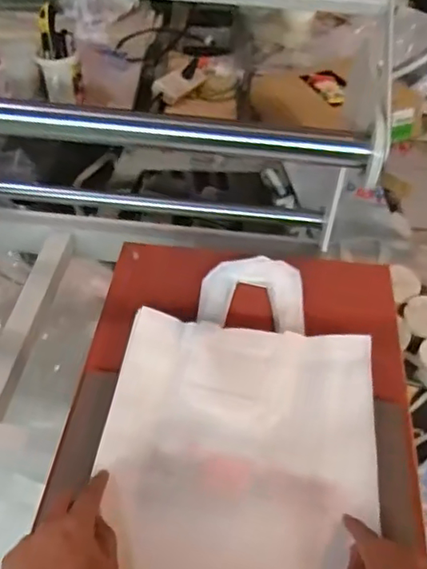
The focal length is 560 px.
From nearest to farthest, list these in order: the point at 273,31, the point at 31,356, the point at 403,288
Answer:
the point at 31,356 < the point at 403,288 < the point at 273,31

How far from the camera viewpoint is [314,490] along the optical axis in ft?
1.952

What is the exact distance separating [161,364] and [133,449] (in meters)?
0.107

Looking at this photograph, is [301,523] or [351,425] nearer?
[301,523]

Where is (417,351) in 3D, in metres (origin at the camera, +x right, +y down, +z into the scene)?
(0.410, 0.134, 1.116)

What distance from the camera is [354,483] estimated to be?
1.942 feet

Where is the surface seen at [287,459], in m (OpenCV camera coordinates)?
(0.083, 0.195, 0.624)

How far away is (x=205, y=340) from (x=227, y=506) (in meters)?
0.203

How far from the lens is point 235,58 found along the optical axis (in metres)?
1.354

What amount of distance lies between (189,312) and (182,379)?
15.7 centimetres

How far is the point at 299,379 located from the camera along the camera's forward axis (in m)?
0.682

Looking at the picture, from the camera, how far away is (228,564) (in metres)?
0.550

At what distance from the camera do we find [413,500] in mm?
595

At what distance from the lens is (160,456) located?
62.1 cm

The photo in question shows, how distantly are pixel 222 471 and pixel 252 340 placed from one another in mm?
173

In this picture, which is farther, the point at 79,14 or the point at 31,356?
the point at 79,14

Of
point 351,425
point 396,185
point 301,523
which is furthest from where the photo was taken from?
point 396,185

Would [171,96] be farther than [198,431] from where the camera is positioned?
Yes

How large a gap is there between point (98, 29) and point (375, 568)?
1428 mm

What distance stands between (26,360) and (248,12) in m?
0.974

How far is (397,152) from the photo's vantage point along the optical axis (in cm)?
258.1

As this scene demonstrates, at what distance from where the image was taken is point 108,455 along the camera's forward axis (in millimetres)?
615

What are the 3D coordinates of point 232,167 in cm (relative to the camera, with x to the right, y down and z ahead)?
(3.9, -24.3, 115.5)
